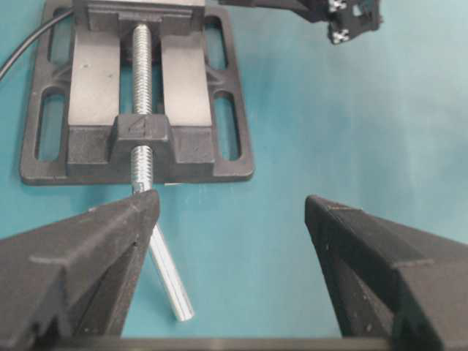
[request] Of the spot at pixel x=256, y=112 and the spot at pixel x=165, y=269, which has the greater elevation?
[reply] the spot at pixel x=165, y=269
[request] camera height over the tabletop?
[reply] 29.0 centimeters
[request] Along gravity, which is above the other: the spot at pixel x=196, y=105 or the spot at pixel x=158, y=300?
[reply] the spot at pixel x=196, y=105
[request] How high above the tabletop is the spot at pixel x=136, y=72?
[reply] 4.1 centimeters
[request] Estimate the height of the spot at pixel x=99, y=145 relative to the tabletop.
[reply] 2.6 centimeters
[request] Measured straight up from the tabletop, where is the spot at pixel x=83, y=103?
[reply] 2.7 centimeters
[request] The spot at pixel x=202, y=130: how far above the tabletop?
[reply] 2.6 centimeters
